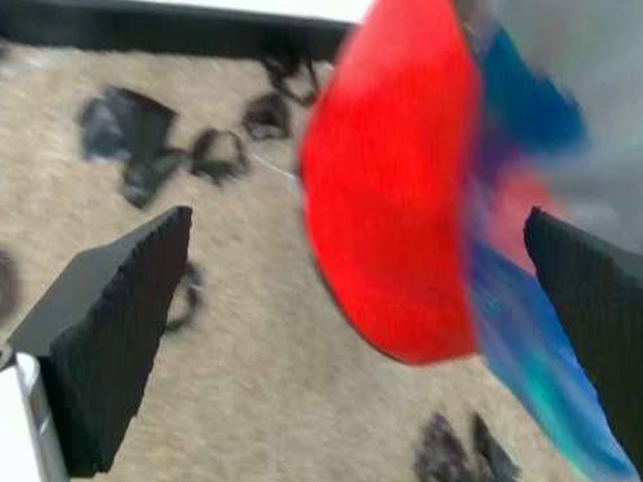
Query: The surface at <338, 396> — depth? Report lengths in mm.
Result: 407 millimeters
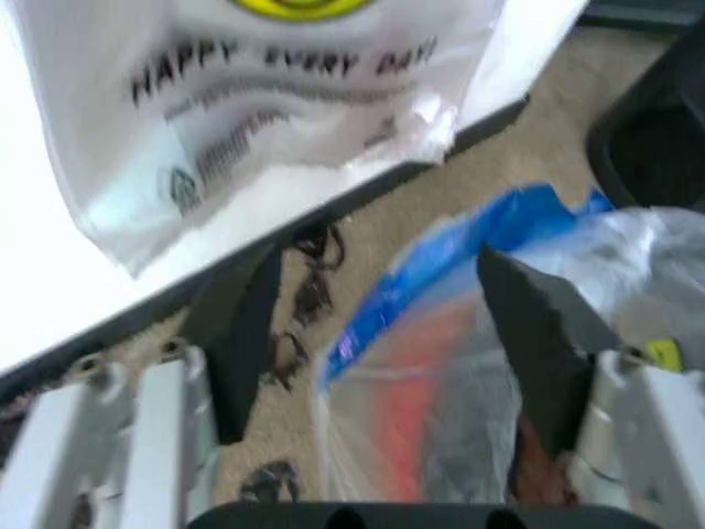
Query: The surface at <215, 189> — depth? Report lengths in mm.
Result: 286 millimeters
